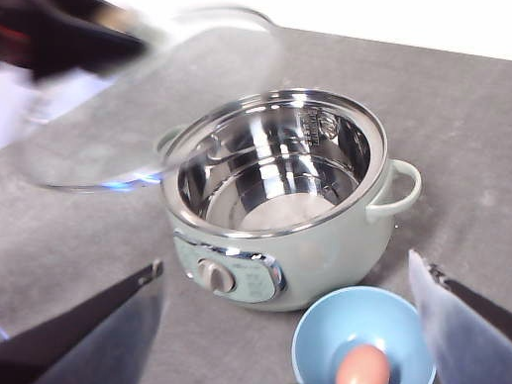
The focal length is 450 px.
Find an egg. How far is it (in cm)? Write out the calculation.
Pixel: (362, 377)
Edges: (336, 377), (389, 377)
Size in pixels = 389 - 336 = 53 px
Real size ≈ 4.6 cm
Depth = focal length · real size / size in pixels = 450 · 4.6 / 53 = 39.1 cm
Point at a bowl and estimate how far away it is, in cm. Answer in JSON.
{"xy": [336, 322], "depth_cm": 42.0}
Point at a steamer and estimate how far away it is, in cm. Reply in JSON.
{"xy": [284, 199], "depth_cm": 56.6}
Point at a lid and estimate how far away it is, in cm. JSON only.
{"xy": [151, 99], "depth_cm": 84.6}
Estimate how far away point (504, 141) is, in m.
0.61
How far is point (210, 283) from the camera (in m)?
0.42
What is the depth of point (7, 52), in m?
0.32
